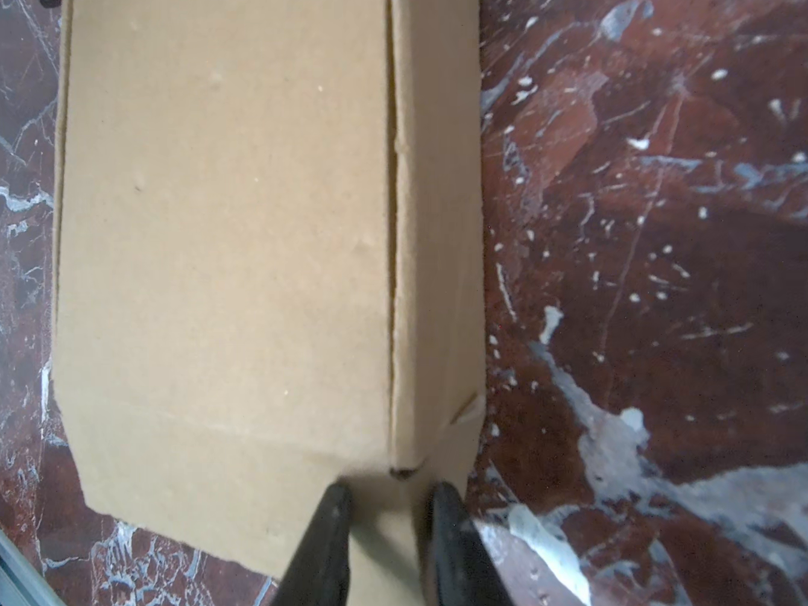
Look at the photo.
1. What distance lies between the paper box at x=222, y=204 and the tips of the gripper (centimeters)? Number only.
8.0
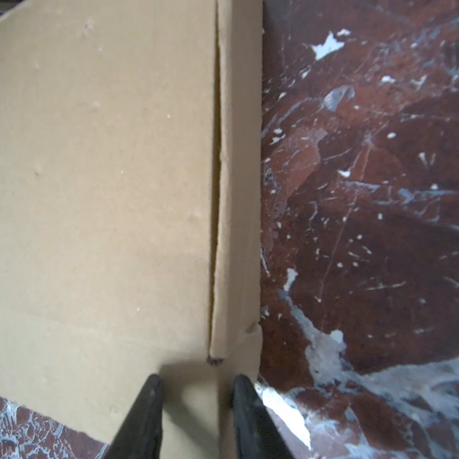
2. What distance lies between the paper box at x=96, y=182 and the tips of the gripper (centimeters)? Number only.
8.3
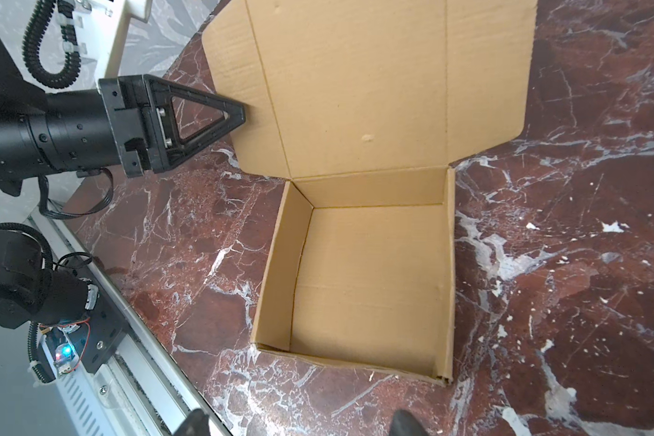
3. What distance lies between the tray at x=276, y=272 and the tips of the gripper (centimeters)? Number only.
20.7
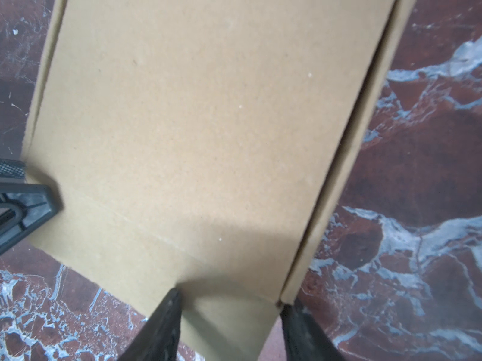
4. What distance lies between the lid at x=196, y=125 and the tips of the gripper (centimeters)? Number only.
7.4
